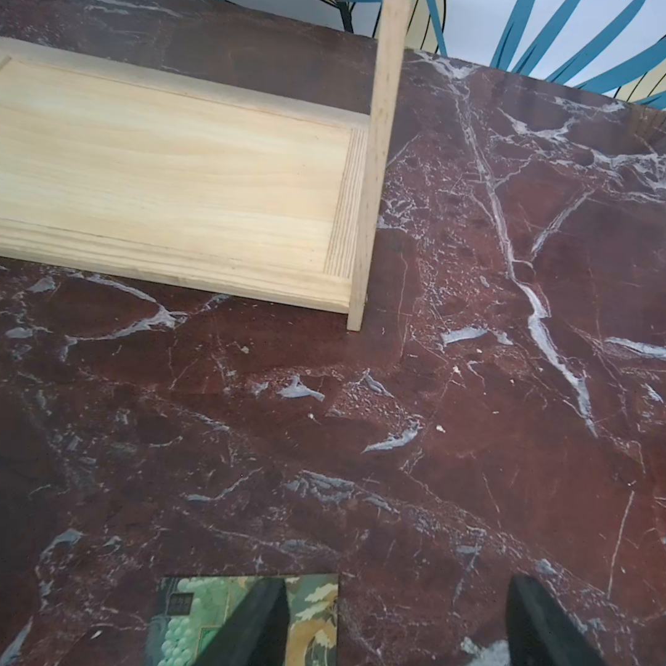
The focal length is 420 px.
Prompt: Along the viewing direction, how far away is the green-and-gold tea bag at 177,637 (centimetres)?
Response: about 17.6 centimetres

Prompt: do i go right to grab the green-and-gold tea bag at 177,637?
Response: no

